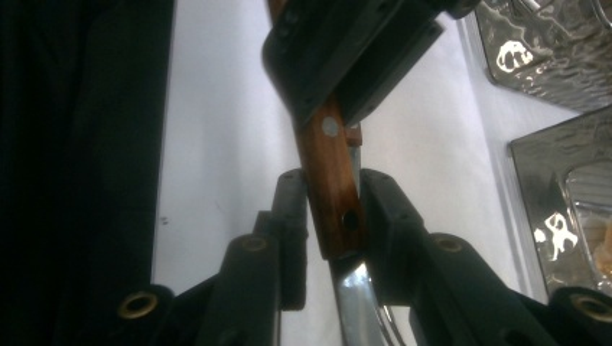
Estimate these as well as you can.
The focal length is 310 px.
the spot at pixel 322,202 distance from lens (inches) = 3.0
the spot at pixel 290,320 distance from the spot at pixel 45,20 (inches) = 7.6
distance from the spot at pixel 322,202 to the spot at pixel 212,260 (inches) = 2.6
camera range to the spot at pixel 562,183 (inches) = 8.2
